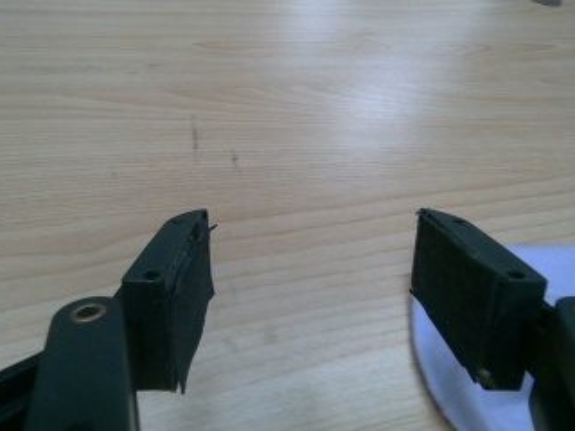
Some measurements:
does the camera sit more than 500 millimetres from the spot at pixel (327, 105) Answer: no
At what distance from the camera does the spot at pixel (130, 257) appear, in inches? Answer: The spot at pixel (130, 257) sits about 6.6 inches away.
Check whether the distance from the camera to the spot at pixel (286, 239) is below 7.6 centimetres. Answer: no
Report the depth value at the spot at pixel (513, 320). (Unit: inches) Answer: It's roughly 2.9 inches from the lens.
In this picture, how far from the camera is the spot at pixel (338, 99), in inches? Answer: That's 10.3 inches.
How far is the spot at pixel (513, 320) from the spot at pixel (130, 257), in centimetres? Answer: Just about 14.6 centimetres.
